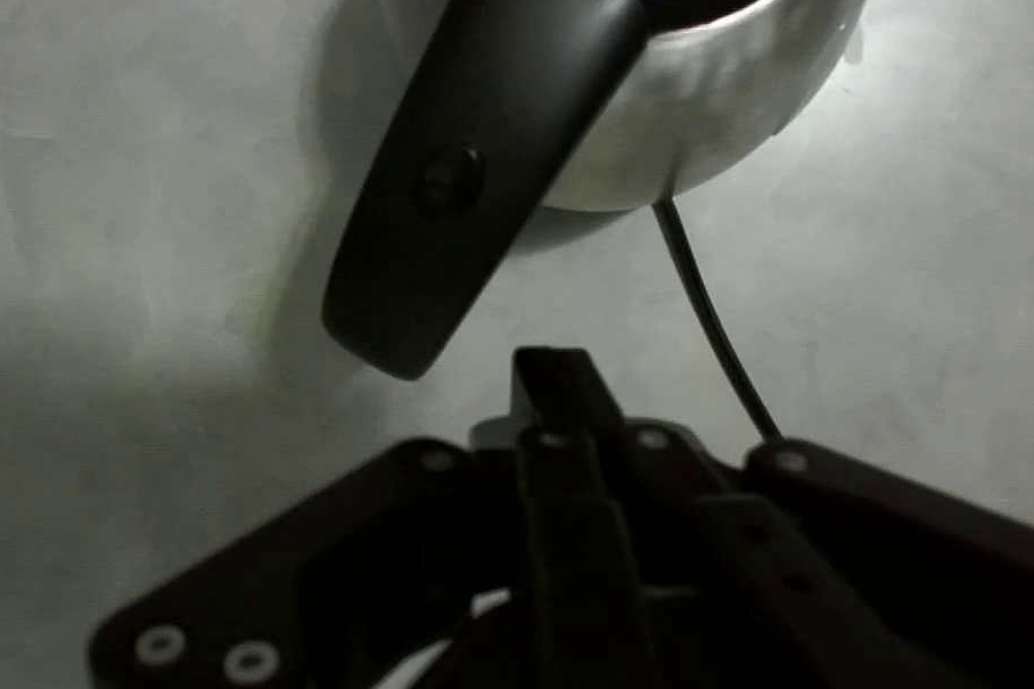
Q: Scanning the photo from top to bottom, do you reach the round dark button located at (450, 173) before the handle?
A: No.
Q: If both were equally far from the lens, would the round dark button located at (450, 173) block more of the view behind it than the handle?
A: No.
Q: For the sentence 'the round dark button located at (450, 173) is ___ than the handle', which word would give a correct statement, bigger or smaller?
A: Smaller.
